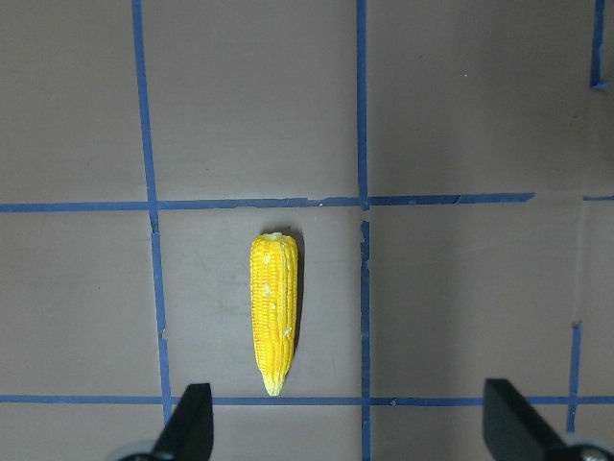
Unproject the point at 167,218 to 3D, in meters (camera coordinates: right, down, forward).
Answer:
(-0.167, -0.013, 0.508)

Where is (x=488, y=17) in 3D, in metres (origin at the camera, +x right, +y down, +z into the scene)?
(0.177, -0.215, 0.455)

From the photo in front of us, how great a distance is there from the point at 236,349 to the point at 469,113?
371 millimetres

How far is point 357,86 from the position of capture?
0.472 meters

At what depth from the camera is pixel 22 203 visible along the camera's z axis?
0.511 m

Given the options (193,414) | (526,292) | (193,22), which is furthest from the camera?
(526,292)

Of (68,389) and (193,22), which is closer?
(193,22)

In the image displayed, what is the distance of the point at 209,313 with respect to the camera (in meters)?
0.525

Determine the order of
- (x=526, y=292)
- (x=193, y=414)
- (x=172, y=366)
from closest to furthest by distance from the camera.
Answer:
(x=193, y=414)
(x=526, y=292)
(x=172, y=366)

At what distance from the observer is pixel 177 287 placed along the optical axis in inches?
20.53

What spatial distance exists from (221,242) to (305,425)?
0.804ft

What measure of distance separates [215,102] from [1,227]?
0.291 metres

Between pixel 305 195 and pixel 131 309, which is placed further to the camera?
pixel 131 309

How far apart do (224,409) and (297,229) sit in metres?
0.240

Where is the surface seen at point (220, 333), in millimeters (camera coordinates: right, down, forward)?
(-111, 123, 529)

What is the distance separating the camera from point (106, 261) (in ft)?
1.704

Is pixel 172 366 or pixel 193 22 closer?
pixel 193 22

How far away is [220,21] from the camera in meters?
0.466

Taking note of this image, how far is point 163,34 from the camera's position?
0.471 meters

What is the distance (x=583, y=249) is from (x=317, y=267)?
0.964ft

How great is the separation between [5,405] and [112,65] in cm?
43.7

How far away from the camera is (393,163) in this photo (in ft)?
1.593

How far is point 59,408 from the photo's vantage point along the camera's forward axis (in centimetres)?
55.4
